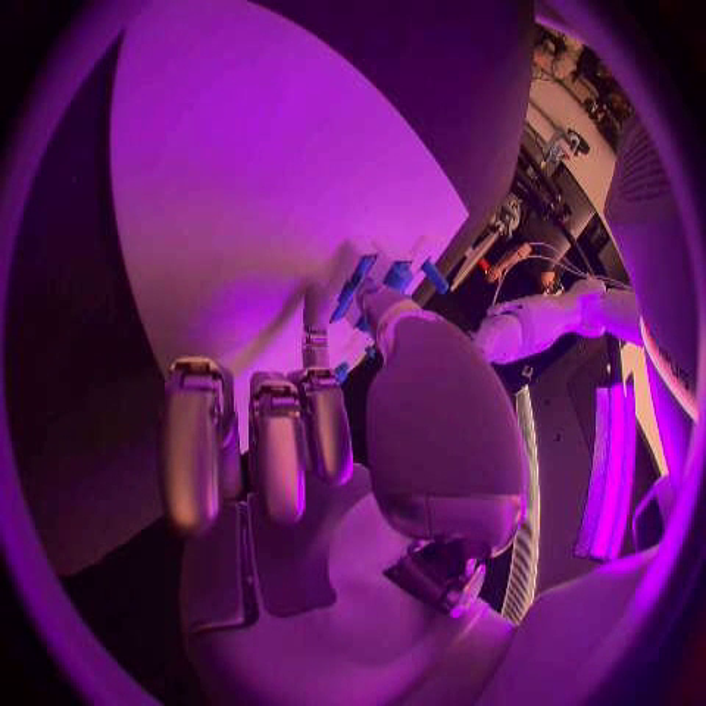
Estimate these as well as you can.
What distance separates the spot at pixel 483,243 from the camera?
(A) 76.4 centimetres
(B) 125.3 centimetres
B
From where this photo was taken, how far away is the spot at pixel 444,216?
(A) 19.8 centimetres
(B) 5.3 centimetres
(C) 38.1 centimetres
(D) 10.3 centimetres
A
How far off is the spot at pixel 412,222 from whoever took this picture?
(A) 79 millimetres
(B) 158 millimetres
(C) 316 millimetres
B
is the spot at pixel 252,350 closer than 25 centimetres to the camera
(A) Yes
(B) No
A
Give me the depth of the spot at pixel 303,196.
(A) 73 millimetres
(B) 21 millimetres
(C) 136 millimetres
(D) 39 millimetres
A
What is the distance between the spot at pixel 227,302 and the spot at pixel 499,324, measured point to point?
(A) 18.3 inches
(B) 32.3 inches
A
